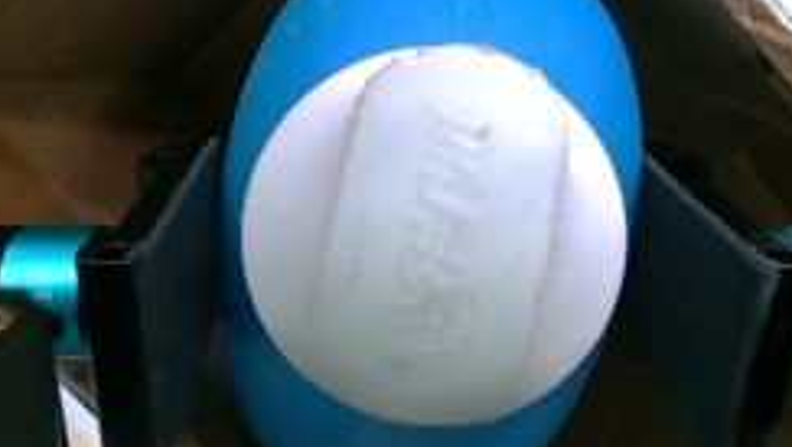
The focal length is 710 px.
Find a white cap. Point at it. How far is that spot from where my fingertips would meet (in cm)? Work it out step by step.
Where the fingertips would meet: pixel (412, 219), depth: about 11.4 cm
White cap: pixel (435, 213), depth: about 7.3 cm
Ahead = object depth - fingertip depth = 7.3 - 11.4 = -4.1 cm
Right of the fingertips: about -0.1 cm
Down from the fingertips: about -0.3 cm
Distance = sqrt(ahead^2 + right^2 + down^2) = sqrt((-4.1)^2 + (-0.1)^2 + (-0.3)^2) = 4.1 cm
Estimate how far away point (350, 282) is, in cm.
7.5
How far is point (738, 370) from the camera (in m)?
0.076
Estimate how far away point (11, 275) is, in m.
0.076
